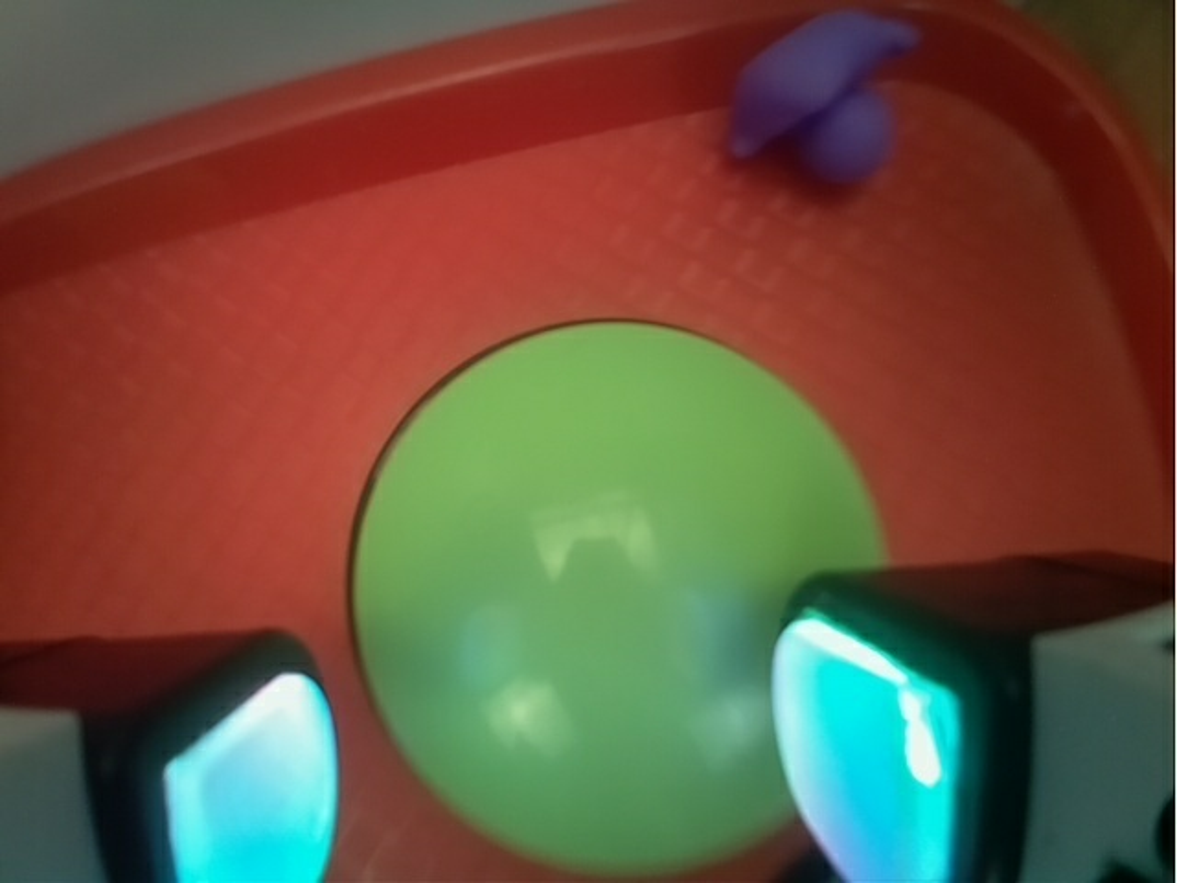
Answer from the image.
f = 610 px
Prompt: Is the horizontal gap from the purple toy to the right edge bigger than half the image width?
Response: No.

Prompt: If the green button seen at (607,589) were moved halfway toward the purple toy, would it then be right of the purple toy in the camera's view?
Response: No.

